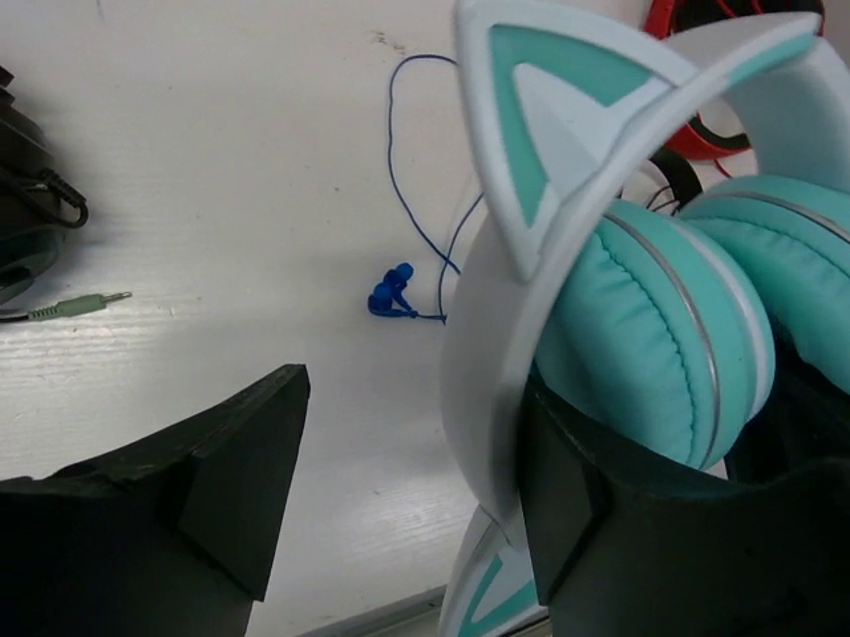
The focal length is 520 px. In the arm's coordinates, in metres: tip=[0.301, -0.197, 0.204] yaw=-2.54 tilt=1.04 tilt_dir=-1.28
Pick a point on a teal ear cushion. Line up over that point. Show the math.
Teal ear cushion: at (794, 259)
Where the gripper would land: (403, 381)
Error right in the picture ≈ 0.073 m
Error up in the picture ≈ 0.030 m
Picture right, in the arm's axes = (cos(yaw), sin(yaw)) = (cos(-2.54), sin(-2.54)) = (-0.824, -0.566)
Picture up, in the arm's axes = (-sin(yaw), cos(yaw)) = (0.566, -0.824)
Move = error right · picture right + error up · picture up = 0.073 · (-0.824, -0.566) + 0.030 · (0.566, -0.824) = (-0.043, -0.066) m
Target = tip + move = (0.301, -0.197) + (-0.043, -0.066) = (0.258, -0.263) m
Length of the move = √((-0.043)² + (-0.066)²) = 0.079 m
Lined up before the move (within 0.02 m)? 0.079 ≥ 0.02, so no
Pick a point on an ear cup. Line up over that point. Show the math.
Ear cup: at (656, 345)
Where the gripper would land: (403, 381)
Error right in the picture ≈ 0.029 m
Error up in the picture ≈ 0.008 m
Picture right, in the arm's axes = (cos(yaw), sin(yaw)) = (cos(-2.54), sin(-2.54)) = (-0.824, -0.566)
Picture up, in the arm's axes = (-sin(yaw), cos(yaw)) = (0.566, -0.824)
Move = error right · picture right + error up · picture up = 0.029 · (-0.824, -0.566) + 0.008 · (0.566, -0.824) = (-0.019, -0.023) m
Target = tip + move = (0.301, -0.197) + (-0.019, -0.023) = (0.282, -0.220) m
Length of the move = √((-0.019)² + (-0.023)²) = 0.030 m
Lined up before the move (within 0.02 m)? 0.030 ≥ 0.02, so no
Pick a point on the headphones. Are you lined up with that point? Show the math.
Headphones: at (697, 142)
Where the gripper would land: (403, 381)
Error right in the picture ≈ 0.352 m
Error up in the picture ≈ 0.201 m
Picture right, in the arm's axes = (cos(yaw), sin(yaw)) = (cos(-2.54), sin(-2.54)) = (-0.824, -0.566)
Picture up, in the arm's axes = (-sin(yaw), cos(yaw)) = (0.566, -0.824)
Move = error right · picture right + error up · picture up = 0.352 · (-0.824, -0.566) + 0.201 · (0.566, -0.824) = (-0.176, -0.365) m
Target = tip + move = (0.301, -0.197) + (-0.176, -0.365) = (0.125, -0.562) m
Length of the move = √((-0.176)² + (-0.365)²) = 0.405 m
Lined up (within 0.02 m)? 0.405 ≥ 0.02, so no
